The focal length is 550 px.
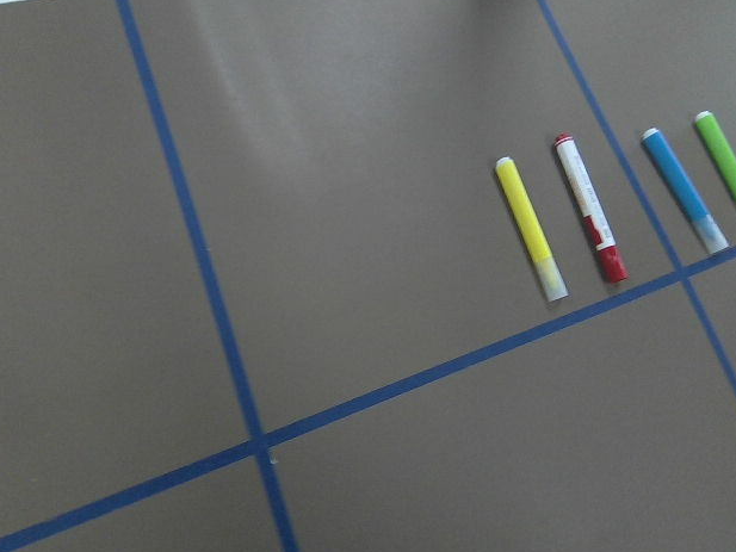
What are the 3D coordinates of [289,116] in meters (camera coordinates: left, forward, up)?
(0.065, 0.460, 0.133)

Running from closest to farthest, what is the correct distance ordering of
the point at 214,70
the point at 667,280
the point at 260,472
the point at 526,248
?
the point at 260,472 → the point at 214,70 → the point at 526,248 → the point at 667,280

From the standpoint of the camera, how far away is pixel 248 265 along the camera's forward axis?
1.360 ft

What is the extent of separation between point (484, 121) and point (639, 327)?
9.34 inches

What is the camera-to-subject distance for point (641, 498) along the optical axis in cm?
46.1

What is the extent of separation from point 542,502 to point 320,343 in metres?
0.214

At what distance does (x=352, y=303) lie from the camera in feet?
1.418

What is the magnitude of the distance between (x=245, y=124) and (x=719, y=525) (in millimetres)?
526

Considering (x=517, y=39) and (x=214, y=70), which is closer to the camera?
(x=214, y=70)

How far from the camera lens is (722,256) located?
0.560 m

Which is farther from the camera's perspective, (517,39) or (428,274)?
(517,39)

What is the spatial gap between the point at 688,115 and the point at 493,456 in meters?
0.435

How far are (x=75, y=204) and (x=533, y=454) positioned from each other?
39.4 cm

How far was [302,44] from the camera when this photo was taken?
482 millimetres

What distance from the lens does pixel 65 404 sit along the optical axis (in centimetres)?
35.6

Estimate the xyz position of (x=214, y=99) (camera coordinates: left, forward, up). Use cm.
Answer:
(12.4, 44.3, 14.2)

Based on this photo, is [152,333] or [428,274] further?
[428,274]

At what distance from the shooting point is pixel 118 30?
436mm

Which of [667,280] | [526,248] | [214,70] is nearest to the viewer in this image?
[214,70]

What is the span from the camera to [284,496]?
38.0 centimetres

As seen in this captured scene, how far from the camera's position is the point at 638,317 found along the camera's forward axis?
51.1 cm

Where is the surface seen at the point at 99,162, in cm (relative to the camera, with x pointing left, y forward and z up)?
(19.7, 40.3, 8.3)

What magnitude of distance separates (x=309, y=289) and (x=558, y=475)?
249 millimetres
